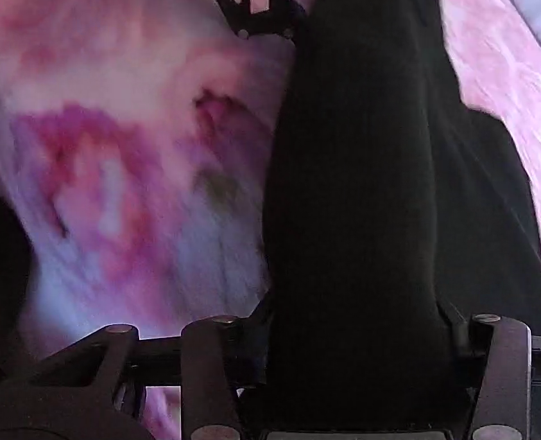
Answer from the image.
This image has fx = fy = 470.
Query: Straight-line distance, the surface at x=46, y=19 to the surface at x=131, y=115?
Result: about 63 mm
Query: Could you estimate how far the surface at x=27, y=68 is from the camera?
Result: about 178 mm
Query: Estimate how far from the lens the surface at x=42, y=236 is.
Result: about 164 mm
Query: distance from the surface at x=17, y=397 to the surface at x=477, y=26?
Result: about 612 mm
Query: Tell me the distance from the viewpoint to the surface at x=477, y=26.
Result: about 528 mm
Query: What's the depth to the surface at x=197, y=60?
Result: about 232 mm
